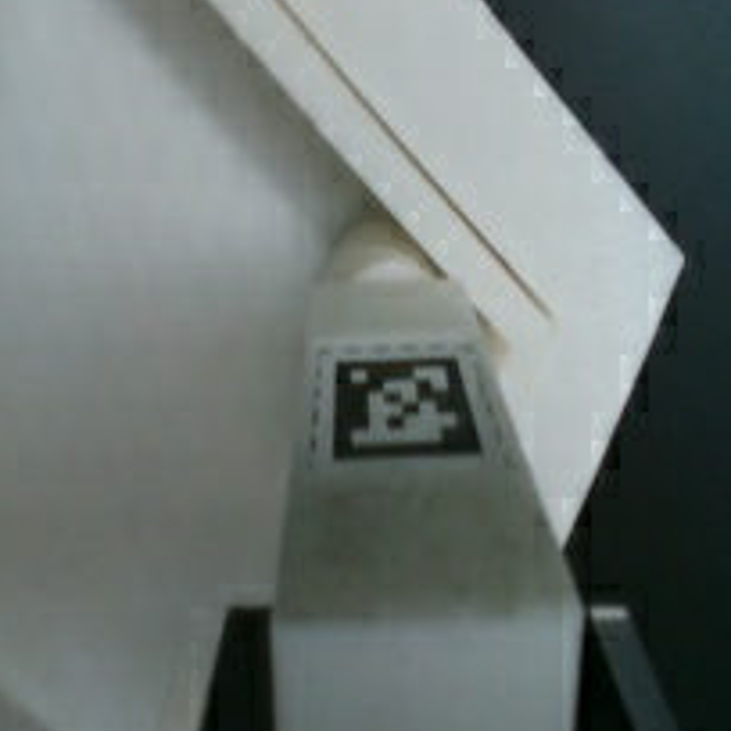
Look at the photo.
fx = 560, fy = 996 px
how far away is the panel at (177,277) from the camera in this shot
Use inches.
5.5 inches

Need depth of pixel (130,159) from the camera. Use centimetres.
13.5 centimetres

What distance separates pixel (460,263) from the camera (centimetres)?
11.7 centimetres

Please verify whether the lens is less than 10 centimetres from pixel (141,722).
no

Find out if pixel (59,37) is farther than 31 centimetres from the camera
no

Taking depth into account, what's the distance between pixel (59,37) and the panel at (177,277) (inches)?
1.6 inches

